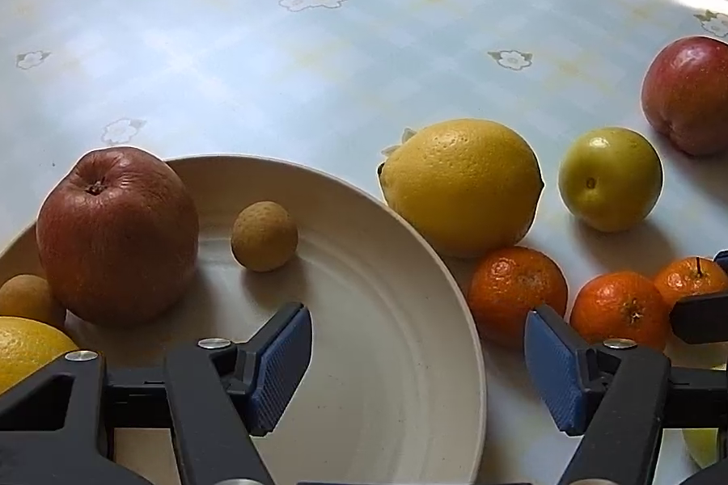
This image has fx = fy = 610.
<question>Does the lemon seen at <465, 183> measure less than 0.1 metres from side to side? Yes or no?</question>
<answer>Yes.</answer>
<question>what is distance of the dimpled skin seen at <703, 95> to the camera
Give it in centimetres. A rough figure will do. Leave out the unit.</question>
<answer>28</answer>
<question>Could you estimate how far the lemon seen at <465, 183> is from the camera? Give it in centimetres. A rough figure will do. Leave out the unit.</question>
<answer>23</answer>
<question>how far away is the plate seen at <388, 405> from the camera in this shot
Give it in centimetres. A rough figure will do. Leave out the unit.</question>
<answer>20</answer>
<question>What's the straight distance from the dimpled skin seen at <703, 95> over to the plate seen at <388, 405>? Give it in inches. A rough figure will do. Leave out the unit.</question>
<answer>8</answer>
